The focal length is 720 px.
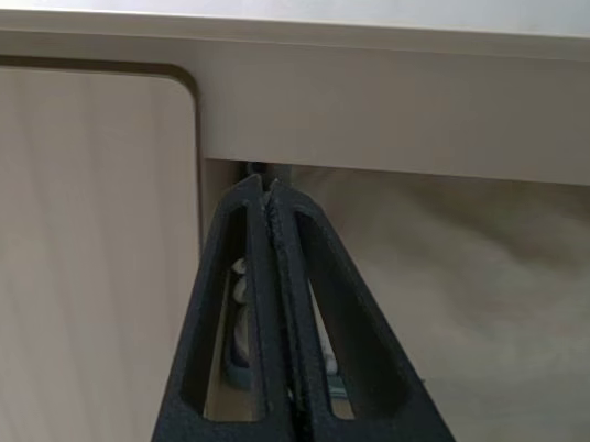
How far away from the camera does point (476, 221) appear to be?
744 millimetres

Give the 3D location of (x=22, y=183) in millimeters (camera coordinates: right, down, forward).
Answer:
(-191, -27, 482)

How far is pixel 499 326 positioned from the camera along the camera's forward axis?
2.375 feet

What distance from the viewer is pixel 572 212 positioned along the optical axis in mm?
727

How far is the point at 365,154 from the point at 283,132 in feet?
0.184

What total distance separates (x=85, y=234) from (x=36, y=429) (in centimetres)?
29.6

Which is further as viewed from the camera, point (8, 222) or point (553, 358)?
point (553, 358)

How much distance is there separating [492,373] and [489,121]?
36.5 cm

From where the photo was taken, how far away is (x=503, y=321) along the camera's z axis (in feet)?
2.371

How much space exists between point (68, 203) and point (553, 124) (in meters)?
0.319

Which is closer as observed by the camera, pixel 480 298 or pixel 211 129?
pixel 211 129

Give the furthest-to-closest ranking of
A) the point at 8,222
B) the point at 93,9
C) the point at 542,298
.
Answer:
the point at 542,298
the point at 8,222
the point at 93,9

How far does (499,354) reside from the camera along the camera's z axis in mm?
731

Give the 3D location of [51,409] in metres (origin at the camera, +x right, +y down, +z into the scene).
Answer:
(-0.238, 0.184, 0.673)

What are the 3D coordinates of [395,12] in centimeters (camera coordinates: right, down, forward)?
(5.6, -12.0, 42.2)

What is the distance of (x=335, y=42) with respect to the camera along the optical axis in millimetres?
416

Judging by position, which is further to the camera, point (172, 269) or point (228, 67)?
point (172, 269)

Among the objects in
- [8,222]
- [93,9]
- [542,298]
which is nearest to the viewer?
[93,9]

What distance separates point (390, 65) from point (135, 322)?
294 mm

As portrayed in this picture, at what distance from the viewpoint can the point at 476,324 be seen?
72.5 cm

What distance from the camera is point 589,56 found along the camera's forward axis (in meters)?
0.417

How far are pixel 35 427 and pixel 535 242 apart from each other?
529 millimetres

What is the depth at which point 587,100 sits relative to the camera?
438 millimetres
